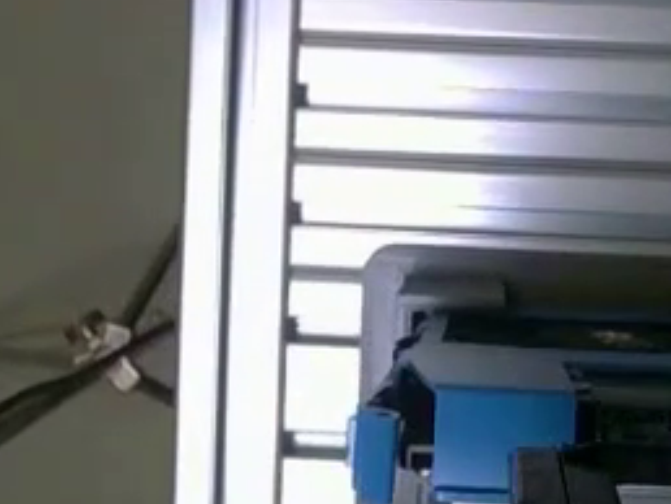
Is pixel (27, 463) in front of the disk at pixel (646, 409), as seen from the camera?
1. Yes
2. No
-> 2. No
What distance is pixel (466, 378) from the camera at?
1. 20.4 centimeters
2. 11.3 centimeters
3. 3.5 centimeters
4. 6.3 centimeters
-> 1. 20.4 centimeters
How far away from the viewer does pixel (237, 479) sit?
1. 37.0 centimeters
2. 17.3 centimeters
-> 1. 37.0 centimeters
Next, the distance between pixel (74, 151) and pixel (87, 440).
1. 46.0 centimeters
2. 32.3 centimeters
3. 22.7 centimeters
4. 16.0 centimeters
-> 2. 32.3 centimeters
Could you estimate how far pixel (433, 414) is from the camera?
1. 20.4 centimeters
2. 44.7 centimeters
-> 1. 20.4 centimeters
